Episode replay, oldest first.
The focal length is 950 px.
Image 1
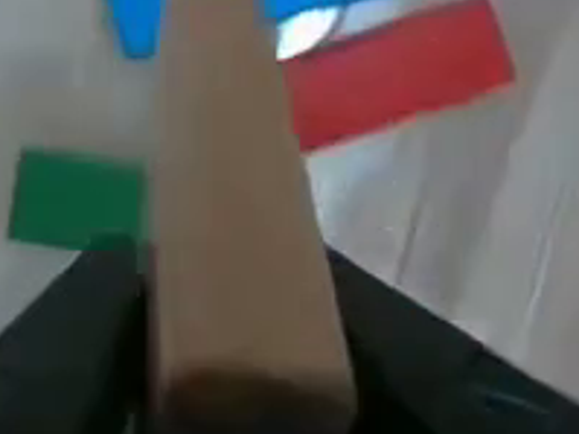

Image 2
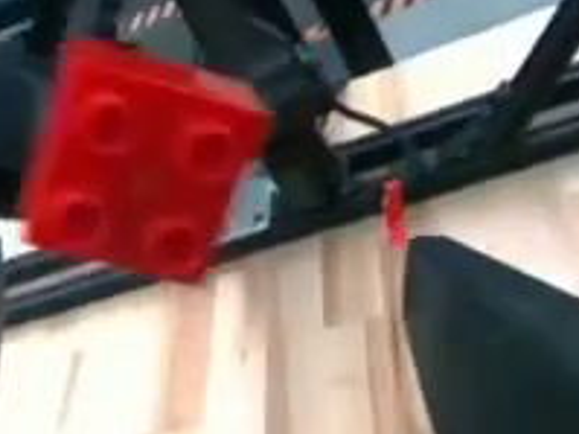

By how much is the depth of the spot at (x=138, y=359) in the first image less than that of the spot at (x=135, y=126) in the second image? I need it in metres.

0.051 m

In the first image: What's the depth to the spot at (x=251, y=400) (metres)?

0.073 m

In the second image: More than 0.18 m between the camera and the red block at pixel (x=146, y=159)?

no

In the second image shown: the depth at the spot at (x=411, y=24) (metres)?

2.485 m

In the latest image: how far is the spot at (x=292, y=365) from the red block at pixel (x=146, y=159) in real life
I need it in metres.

0.537 m

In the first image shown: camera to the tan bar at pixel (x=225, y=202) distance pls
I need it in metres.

0.089 m

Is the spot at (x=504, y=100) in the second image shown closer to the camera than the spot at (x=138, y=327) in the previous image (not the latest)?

no

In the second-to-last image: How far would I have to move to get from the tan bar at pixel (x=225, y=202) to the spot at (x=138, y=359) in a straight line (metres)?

0.017 m

